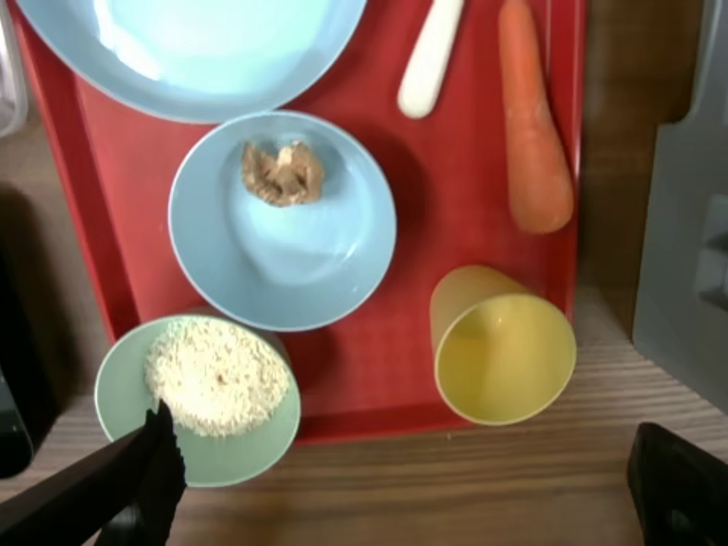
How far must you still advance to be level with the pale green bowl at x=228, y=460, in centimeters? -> The pale green bowl at x=228, y=460: 16.0 cm.
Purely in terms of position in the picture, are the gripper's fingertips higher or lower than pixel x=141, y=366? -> The gripper's fingertips are lower in the picture.
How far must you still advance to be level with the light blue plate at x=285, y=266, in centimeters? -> The light blue plate at x=285, y=266: 20.9 cm.
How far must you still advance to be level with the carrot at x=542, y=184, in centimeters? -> The carrot at x=542, y=184: 20.3 cm.
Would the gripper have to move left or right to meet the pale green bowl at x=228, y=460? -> Left, judging by the image.
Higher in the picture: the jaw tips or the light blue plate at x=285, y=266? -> In the picture, the light blue plate at x=285, y=266 appears higher than the jaw tips.
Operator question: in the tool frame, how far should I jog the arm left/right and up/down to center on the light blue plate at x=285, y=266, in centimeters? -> To line the gripper up with the light blue plate at x=285, y=266 in its own frame, it should move 7.5 cm to the left and 5.9 cm down.
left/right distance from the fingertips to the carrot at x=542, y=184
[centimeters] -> Maybe 7.8 cm to the right.
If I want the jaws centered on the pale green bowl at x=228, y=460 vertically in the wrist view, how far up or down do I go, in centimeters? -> 17.5 cm down in the tool frame.
